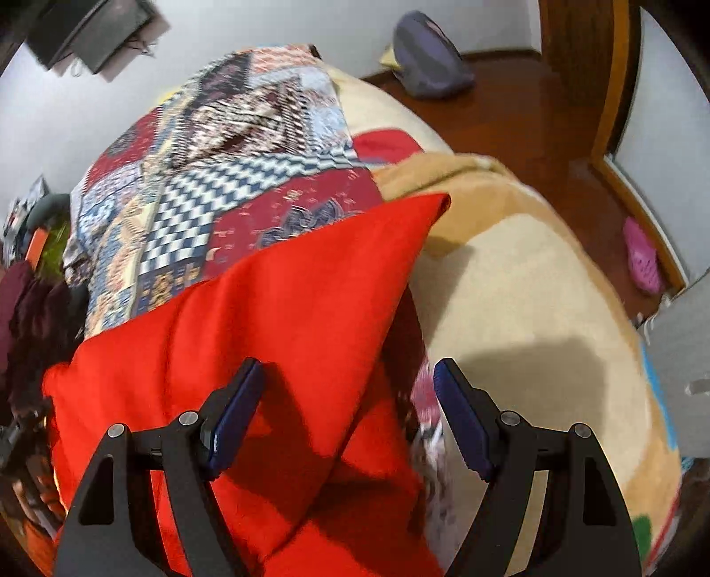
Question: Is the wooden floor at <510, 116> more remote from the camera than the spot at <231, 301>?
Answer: yes

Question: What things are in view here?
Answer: Red cloth, patchwork cover, tan and cream blanket, gripper jaws, grey bag, pink shoe, floor

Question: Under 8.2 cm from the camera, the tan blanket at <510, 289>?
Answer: no

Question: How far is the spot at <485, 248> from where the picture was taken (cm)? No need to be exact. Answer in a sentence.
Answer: The spot at <485, 248> has a depth from the camera of 14 cm.

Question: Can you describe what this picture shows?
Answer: A dark two-fingered gripper is at a bed, with bright red cloth raised in front of a patterned patchwork cover and a tan and cream blanket.

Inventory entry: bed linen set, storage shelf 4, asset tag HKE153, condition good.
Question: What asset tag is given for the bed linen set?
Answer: HKE153

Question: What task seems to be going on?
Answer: Handling or folding cloth on a bed

